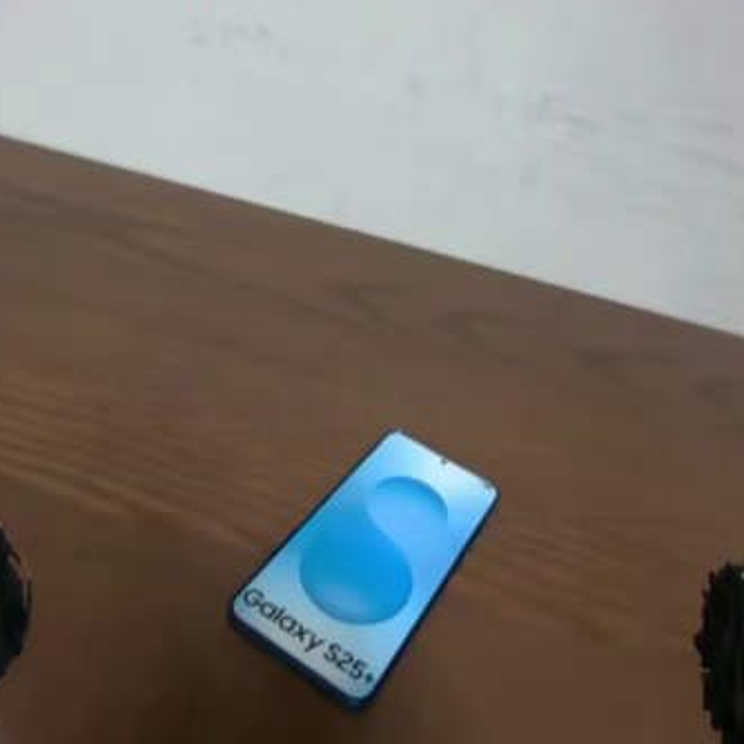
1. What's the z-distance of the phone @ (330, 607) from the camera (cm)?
Approximately 32.7 cm
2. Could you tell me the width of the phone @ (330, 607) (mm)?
Approximately 73 mm
